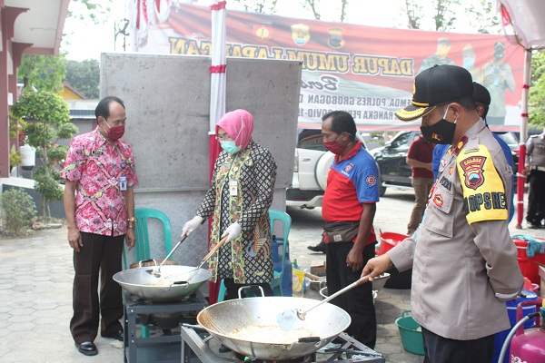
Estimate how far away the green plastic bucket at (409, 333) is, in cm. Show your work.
Endpoints: (405, 310), (418, 355)
True size ≈ 36.6 cm
Size in pixels = sqrt((418 - 405)^2 + (355 - 310)^2) = 47 px
Focal length ≈ 580 px
Depth = focal length * true size / size in pixels = 580 * 36.6 / 47 = 451.7 cm
